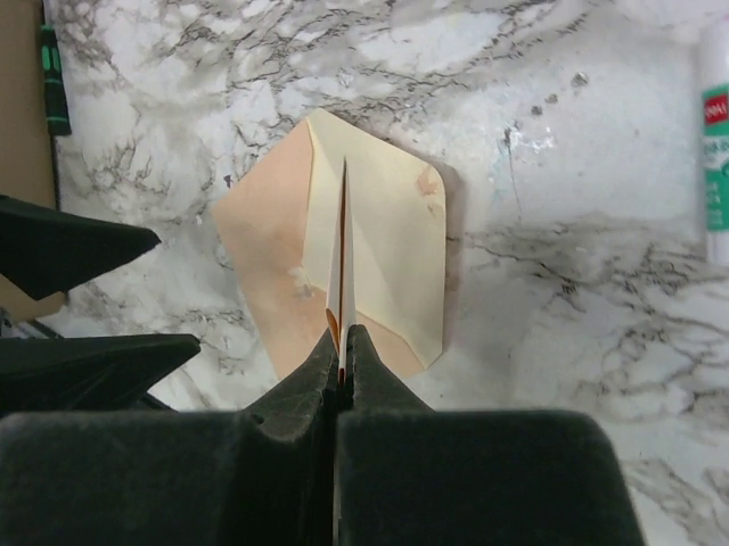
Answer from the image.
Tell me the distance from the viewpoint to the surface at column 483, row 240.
about 21.5 cm
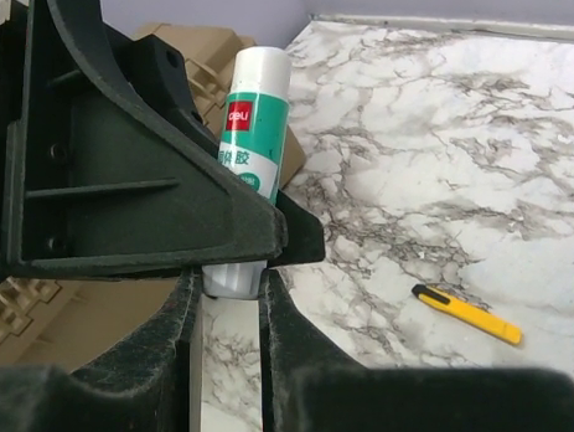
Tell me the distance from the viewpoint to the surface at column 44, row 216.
about 14.7 cm
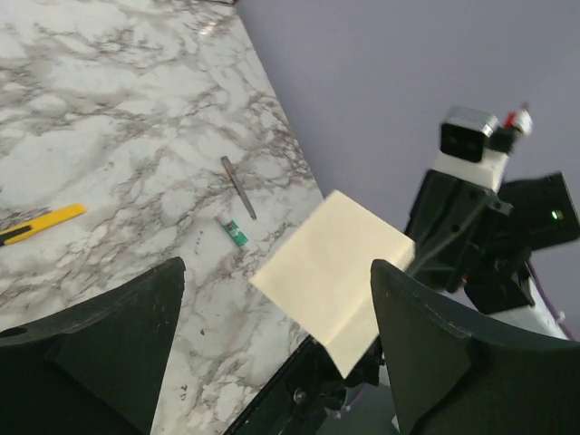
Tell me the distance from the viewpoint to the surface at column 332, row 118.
about 82.9 cm
